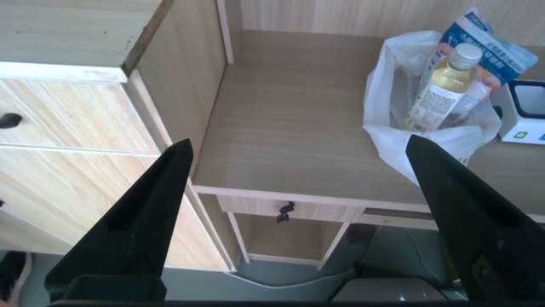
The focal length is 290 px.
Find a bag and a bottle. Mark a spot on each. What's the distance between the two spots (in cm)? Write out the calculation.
Bag: at (407, 49), depth ~ 58.8 cm
Bottle: at (451, 80), depth ~ 44.8 cm
Gap across the image ~ 10.3 cm
Depth gap = 58.8 - 44.8 = 14.0 cm
Straight-line distance = sqrt(gap across the image**2 + depth gap**2) = sqrt(10.3**2 + 14.0**2) = 17.4 cm
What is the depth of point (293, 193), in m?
0.487
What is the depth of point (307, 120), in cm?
58.1
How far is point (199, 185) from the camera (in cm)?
49.7
